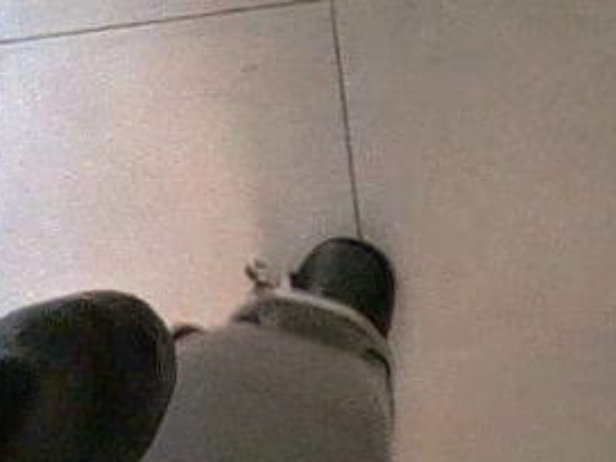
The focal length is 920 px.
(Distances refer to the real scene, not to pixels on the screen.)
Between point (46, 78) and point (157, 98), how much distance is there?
72mm

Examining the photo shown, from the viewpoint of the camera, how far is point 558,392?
60.3cm

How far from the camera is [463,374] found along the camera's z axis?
60.5cm

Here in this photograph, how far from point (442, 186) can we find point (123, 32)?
0.224 metres

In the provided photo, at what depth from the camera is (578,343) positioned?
599 millimetres

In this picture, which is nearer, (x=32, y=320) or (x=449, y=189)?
(x=32, y=320)

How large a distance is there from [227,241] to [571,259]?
0.225 meters

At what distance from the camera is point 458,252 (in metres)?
0.597

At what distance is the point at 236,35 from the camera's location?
23.15 inches

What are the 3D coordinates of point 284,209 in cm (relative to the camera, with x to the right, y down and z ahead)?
(-1.5, -1.4, 60.0)

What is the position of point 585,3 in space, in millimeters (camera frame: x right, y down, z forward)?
(172, -141, 571)

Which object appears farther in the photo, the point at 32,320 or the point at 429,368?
the point at 429,368

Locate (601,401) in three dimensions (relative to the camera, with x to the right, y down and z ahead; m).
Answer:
(0.196, 0.114, 0.602)

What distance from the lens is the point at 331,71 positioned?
587 millimetres

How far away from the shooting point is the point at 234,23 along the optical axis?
58.7 centimetres

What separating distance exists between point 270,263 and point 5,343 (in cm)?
52.3

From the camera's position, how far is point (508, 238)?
59.4 cm

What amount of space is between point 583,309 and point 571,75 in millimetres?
151

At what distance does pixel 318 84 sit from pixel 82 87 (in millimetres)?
150

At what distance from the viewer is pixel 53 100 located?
60.0 centimetres
